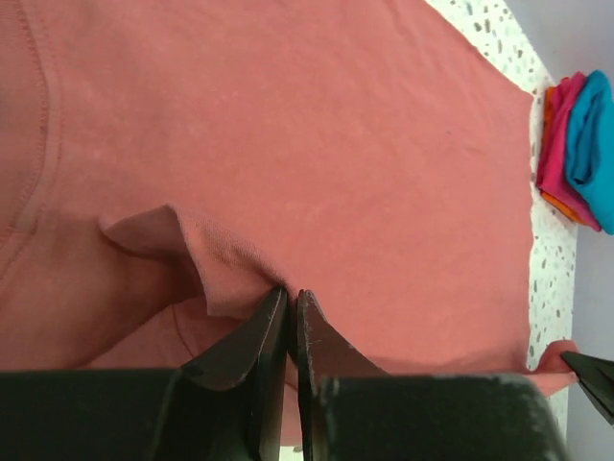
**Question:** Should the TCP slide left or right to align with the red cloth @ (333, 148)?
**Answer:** right

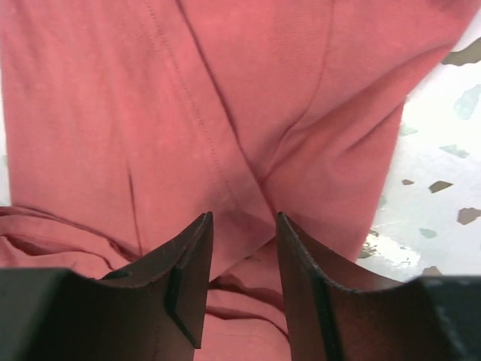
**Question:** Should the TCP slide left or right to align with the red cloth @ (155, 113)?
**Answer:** left

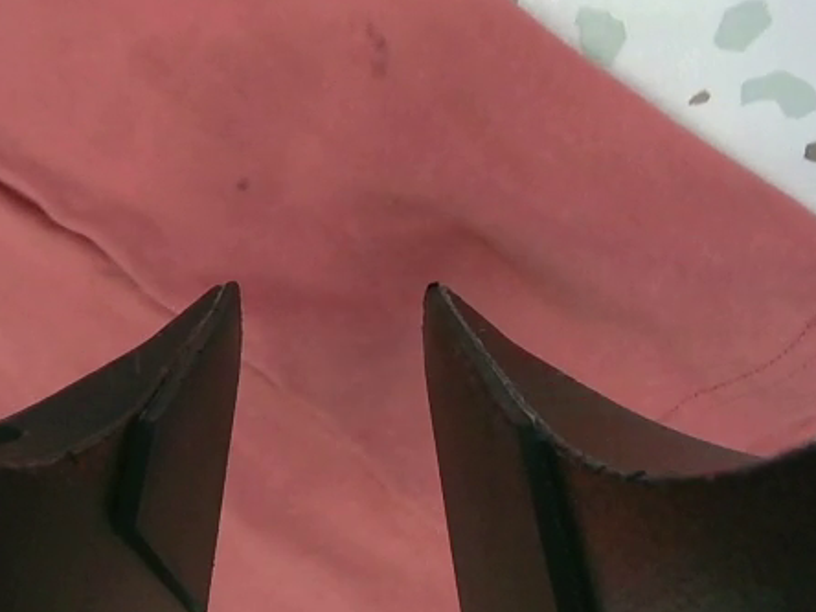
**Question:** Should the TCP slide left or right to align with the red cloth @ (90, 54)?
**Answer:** left

